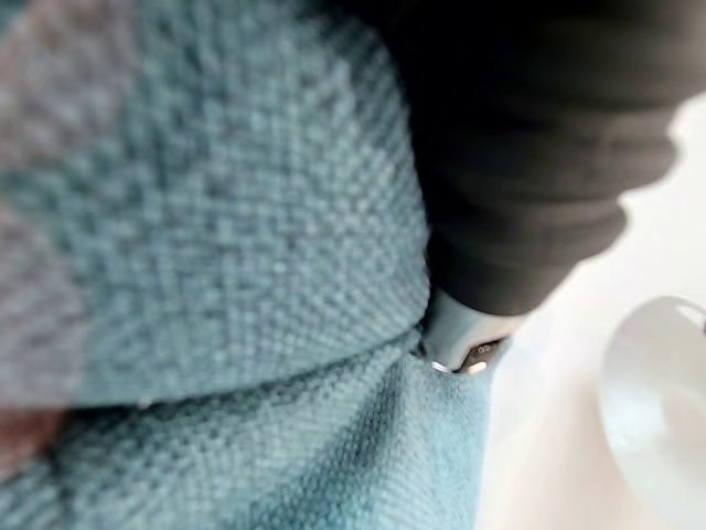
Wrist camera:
what is distance of the blue knit located at column 221, row 221 to the camera
[m] Format: JSON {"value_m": 0.048}
depth from camera for point column 317, row 126
[m] Format: JSON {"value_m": 0.051}
Depth to point column 168, row 500, please. [m] Format: JSON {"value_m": 0.054}
